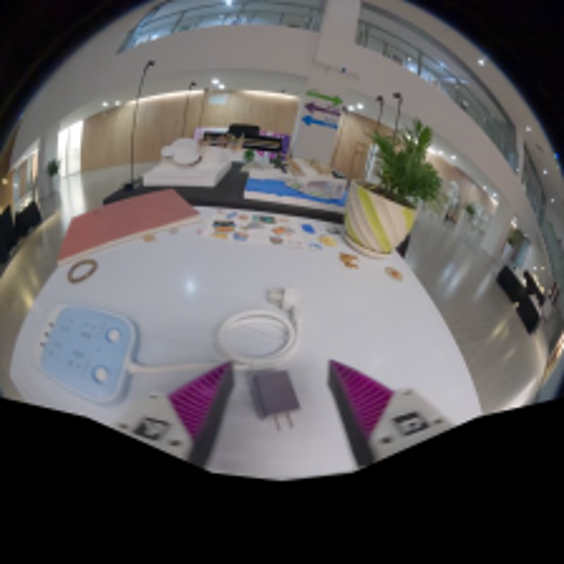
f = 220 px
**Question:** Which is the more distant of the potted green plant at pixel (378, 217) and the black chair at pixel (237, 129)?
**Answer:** The black chair.

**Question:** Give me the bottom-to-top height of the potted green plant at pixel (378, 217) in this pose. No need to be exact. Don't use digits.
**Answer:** Three hundred fifty millimetres.

